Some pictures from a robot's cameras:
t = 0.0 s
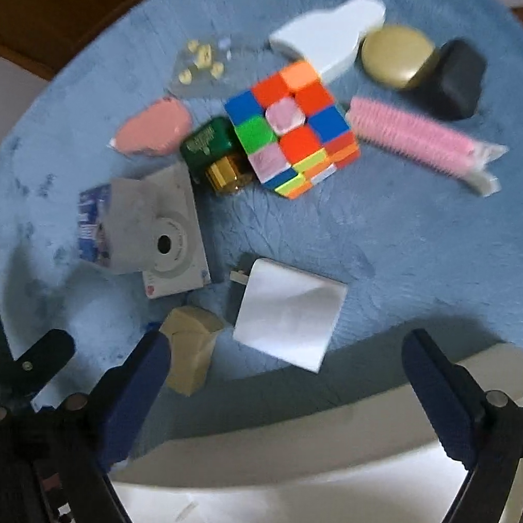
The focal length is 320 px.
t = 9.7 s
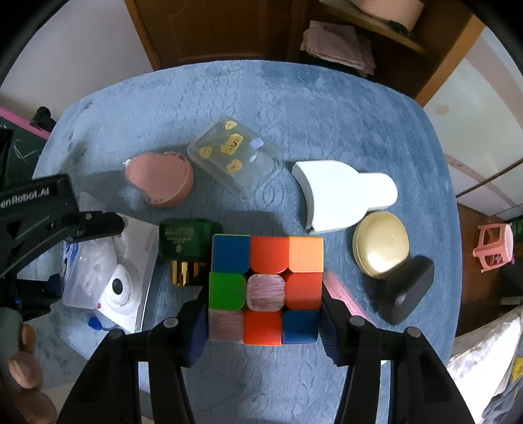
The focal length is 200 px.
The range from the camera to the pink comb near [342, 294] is 12 centimetres.
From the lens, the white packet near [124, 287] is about 12 centimetres away.
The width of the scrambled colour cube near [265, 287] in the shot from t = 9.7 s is 5 centimetres.
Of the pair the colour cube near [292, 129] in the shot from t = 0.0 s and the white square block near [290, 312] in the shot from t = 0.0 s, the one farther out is the white square block.
